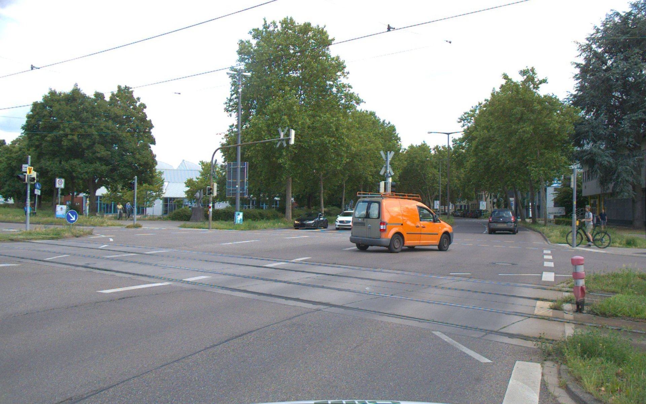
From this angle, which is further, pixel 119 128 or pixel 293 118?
pixel 119 128

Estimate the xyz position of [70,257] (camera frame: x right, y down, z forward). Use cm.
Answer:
(-738, 159, 1553)

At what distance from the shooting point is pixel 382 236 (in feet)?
58.5

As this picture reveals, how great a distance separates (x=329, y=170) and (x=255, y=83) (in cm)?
2019

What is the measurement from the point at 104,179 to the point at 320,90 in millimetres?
25460

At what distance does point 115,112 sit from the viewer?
52.5 meters

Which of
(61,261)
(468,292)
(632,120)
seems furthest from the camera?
(632,120)

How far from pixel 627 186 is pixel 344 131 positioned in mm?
23475

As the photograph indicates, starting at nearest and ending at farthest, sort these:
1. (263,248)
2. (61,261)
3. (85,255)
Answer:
(61,261), (85,255), (263,248)

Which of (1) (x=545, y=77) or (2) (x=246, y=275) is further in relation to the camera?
(1) (x=545, y=77)

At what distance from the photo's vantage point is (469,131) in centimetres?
7127

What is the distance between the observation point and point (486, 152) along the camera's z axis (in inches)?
2279

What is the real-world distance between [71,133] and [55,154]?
10.5ft

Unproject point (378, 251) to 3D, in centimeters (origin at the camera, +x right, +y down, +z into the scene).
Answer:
(169, 170, 1831)

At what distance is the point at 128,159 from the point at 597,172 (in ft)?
137

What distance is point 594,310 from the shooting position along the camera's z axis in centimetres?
838

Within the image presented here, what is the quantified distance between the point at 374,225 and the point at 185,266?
654 cm

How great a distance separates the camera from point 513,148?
152ft

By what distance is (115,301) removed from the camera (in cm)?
828

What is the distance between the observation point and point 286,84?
48213mm

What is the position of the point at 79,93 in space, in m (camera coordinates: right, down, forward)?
(-23.92, -9.66, 52.25)

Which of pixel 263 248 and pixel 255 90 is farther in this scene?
pixel 255 90

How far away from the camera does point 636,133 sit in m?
45.6
